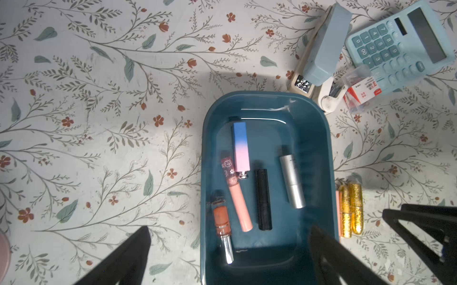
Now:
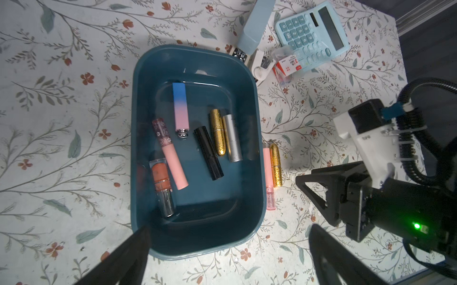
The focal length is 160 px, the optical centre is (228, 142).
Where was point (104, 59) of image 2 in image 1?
[171, 101]
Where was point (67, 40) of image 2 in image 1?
[143, 86]
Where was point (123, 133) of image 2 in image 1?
[187, 172]
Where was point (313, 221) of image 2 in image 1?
[390, 280]
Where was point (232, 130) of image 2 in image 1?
[293, 173]
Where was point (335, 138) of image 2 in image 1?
[425, 176]
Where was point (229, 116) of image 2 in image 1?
[289, 157]
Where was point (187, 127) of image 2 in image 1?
[248, 169]
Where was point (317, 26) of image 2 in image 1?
[405, 34]
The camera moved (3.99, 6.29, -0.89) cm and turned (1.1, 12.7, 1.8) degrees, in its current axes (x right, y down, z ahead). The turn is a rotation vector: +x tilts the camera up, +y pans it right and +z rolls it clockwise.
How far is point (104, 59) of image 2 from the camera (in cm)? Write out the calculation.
In image 1: (171, 101)
Lens distortion: small, but non-square pixels can throw off triangulation
Depth by eye ≈ 23.9 cm
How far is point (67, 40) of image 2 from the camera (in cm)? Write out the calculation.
In image 1: (143, 86)
Lens distortion: small, but non-square pixels can throw off triangulation
Depth by eye ≈ 22.8 cm
